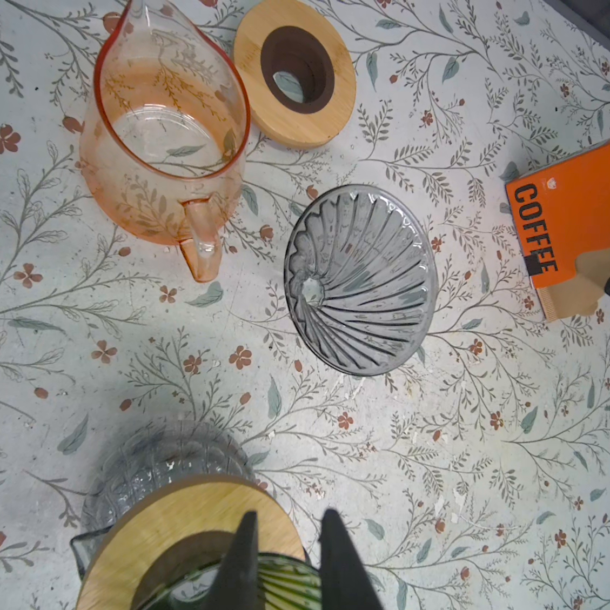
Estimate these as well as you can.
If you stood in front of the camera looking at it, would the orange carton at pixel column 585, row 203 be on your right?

No

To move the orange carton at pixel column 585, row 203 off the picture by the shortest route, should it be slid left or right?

Right

